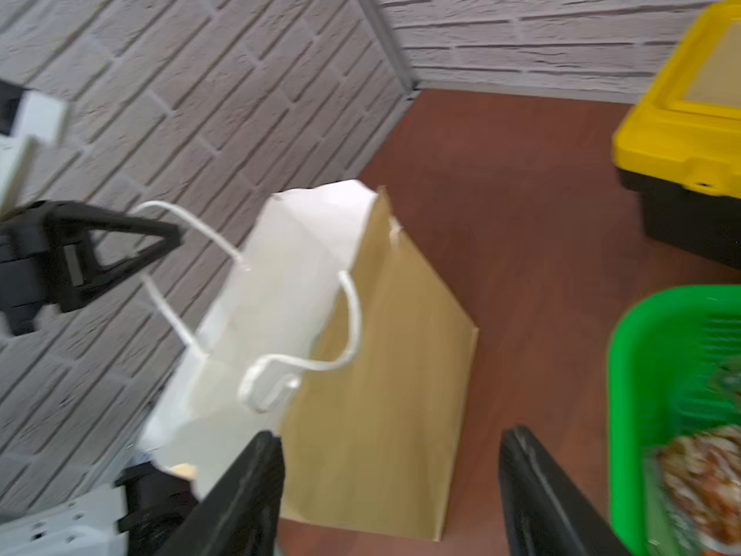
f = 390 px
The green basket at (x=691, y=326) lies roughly 11.9 inches from the fingertips.
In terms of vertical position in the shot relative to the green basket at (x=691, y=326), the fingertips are further down.
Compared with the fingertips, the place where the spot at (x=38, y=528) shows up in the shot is lower.
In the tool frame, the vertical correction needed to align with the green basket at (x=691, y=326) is 4.2 inches down.
